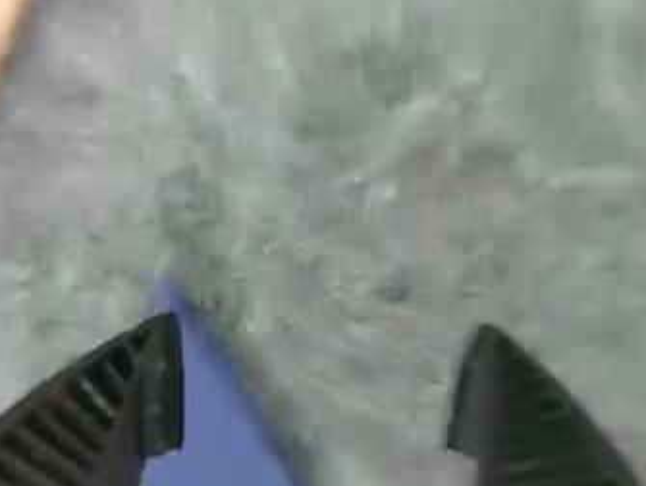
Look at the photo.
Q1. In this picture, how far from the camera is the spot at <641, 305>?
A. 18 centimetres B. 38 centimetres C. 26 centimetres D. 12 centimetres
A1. A

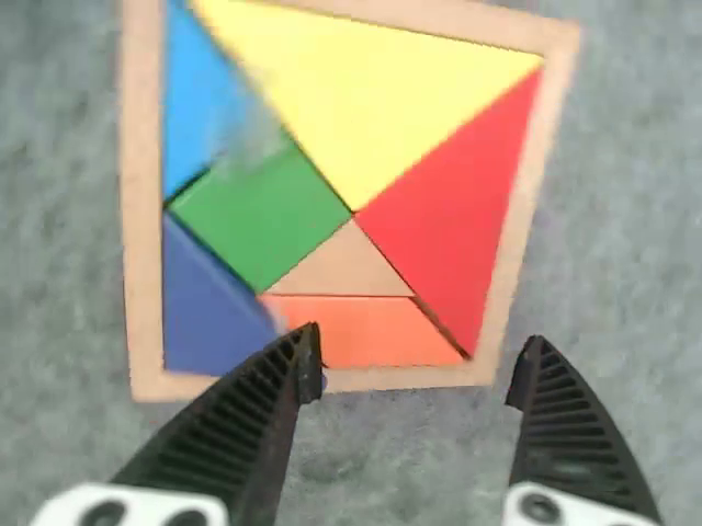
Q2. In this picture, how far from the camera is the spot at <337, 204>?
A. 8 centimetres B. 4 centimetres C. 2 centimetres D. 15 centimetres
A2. D

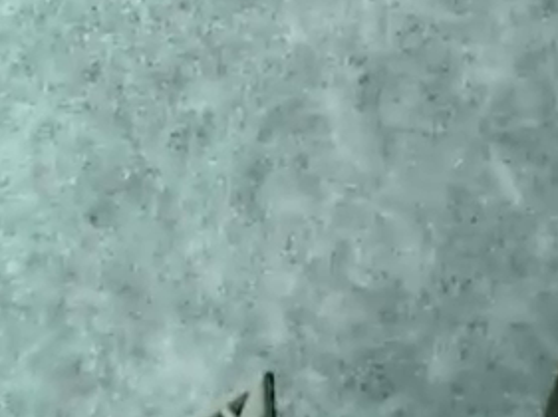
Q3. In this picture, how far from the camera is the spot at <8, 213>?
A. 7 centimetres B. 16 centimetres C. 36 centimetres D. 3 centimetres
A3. B

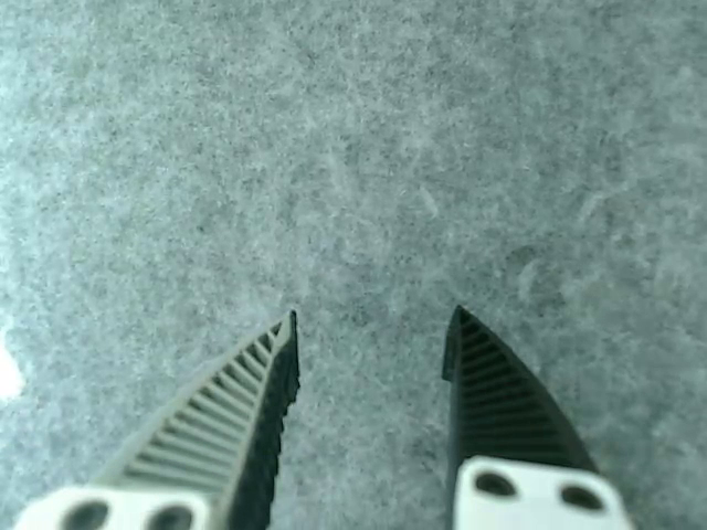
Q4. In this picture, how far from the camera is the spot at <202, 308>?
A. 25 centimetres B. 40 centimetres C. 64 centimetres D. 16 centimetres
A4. D

